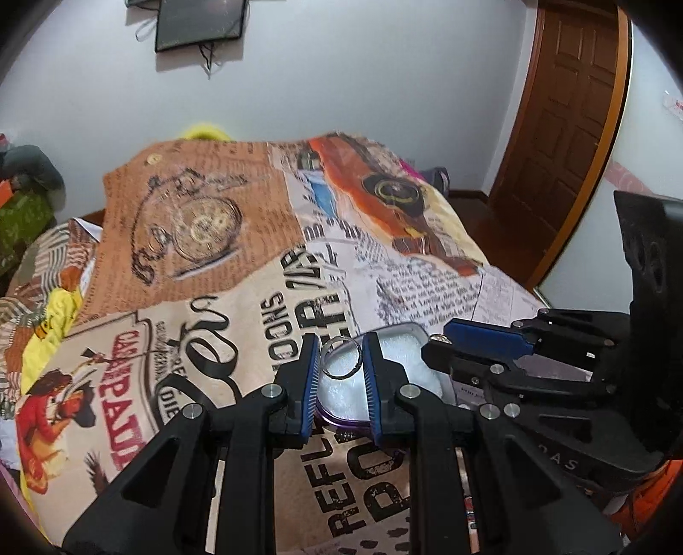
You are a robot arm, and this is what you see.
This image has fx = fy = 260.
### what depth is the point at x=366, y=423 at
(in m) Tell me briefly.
0.14 m, roughly.

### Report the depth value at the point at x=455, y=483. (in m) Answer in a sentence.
It's 0.04 m away.

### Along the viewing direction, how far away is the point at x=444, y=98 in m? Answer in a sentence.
It's 1.27 m away.

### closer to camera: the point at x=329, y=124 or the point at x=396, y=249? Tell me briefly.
the point at x=396, y=249

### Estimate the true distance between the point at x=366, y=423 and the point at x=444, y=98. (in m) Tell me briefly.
Roughly 1.76 m.

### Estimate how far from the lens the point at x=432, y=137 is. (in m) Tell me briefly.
Approximately 1.47 m.

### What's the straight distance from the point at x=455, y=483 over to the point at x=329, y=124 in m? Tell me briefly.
About 1.45 m, straight-line.

